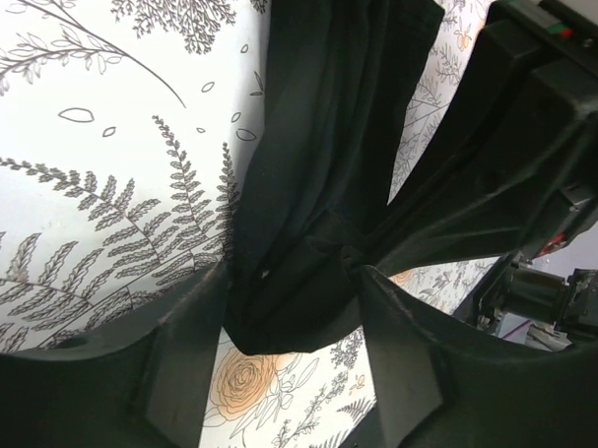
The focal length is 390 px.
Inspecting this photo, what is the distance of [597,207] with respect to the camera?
153 mm

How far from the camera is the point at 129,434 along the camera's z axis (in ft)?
0.223

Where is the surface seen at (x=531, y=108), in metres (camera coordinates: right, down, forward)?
(0.077, -0.038, 0.128)

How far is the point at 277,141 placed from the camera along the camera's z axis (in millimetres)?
150

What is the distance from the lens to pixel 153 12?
0.370 ft

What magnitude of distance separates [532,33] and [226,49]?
0.346 feet

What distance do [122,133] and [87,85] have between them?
16mm

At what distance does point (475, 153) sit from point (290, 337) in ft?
0.358

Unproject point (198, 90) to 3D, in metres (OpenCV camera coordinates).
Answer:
(-0.034, -0.045, 0.129)

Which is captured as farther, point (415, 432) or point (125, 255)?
point (125, 255)

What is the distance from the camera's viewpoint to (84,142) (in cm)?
10.7

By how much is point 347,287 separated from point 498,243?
0.271 ft

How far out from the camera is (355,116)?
17.5 centimetres

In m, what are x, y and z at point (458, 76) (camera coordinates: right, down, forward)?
(0.114, -0.105, 0.275)

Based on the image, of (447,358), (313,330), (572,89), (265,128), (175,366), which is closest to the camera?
(447,358)

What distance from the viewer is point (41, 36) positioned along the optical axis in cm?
9.5

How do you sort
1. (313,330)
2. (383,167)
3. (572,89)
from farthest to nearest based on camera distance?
(383,167) > (313,330) > (572,89)

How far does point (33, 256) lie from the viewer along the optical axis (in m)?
0.103

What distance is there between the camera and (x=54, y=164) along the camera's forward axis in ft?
0.337

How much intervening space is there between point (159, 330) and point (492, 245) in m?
0.168

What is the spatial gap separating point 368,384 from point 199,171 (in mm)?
211

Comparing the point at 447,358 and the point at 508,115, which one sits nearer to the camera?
the point at 447,358

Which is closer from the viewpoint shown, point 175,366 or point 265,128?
point 175,366
